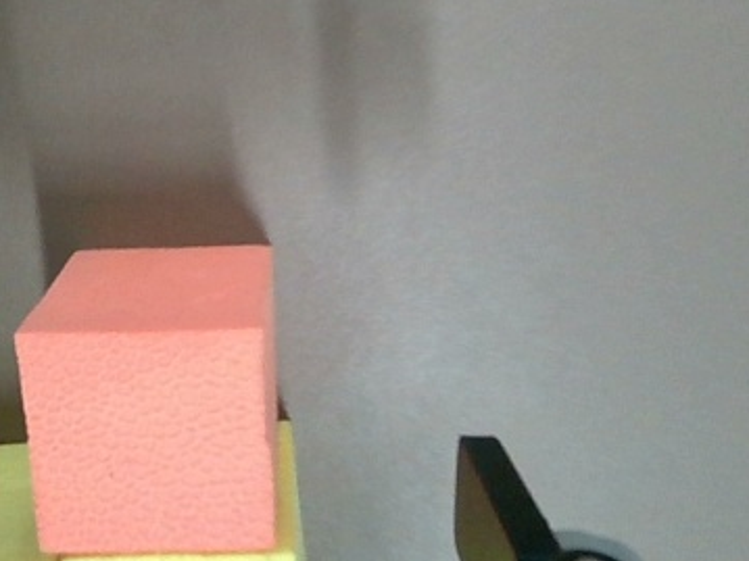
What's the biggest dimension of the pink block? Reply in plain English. Best guess, 3.1 in.
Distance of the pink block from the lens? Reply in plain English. It's about 7.0 in away.
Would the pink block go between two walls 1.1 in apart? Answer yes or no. No
